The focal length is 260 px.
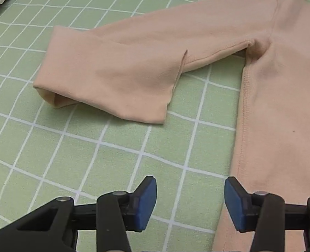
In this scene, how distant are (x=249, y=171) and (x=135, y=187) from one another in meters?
0.10

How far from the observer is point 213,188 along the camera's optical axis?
21.3 cm

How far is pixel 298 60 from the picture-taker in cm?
27.7

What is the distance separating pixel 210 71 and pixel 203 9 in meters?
0.12

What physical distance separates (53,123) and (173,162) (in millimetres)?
130

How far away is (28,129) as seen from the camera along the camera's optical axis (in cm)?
25.1

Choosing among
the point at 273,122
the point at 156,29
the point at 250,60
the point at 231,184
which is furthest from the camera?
the point at 156,29

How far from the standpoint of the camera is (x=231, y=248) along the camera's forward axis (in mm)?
185

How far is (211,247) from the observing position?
18.9 centimetres

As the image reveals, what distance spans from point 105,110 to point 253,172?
0.15 m

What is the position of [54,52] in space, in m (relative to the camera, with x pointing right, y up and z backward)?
(-0.110, 0.078, -0.254)

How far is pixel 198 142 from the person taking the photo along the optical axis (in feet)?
0.77

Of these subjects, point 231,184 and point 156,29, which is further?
point 156,29

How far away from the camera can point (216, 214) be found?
0.20 metres

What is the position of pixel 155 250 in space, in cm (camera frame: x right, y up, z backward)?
(-0.2, -10.0, -19.0)

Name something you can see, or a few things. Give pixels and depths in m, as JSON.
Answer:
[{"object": "bed", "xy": [19, 147], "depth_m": 0.241}]

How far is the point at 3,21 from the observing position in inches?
13.78

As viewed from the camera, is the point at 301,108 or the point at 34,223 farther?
the point at 301,108
